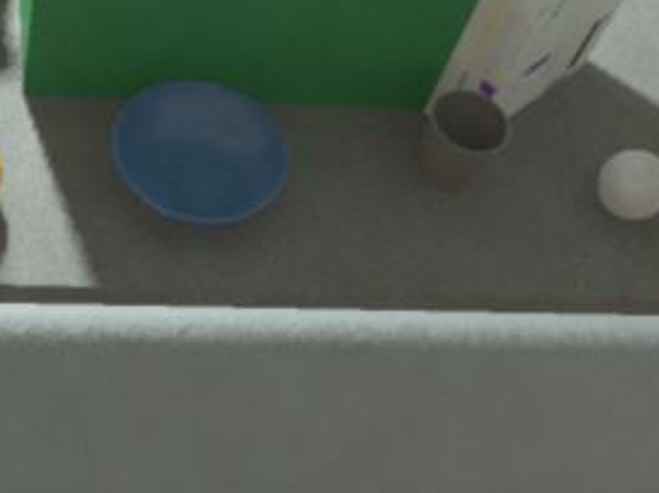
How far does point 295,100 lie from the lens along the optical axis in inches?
50.23

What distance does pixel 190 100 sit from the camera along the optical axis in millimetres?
1217

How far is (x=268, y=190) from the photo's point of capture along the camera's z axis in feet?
3.863

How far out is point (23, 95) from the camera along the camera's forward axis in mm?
1202

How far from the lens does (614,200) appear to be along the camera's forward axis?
4.165ft

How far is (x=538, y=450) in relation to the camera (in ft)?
6.116

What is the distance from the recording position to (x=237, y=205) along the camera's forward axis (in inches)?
46.55
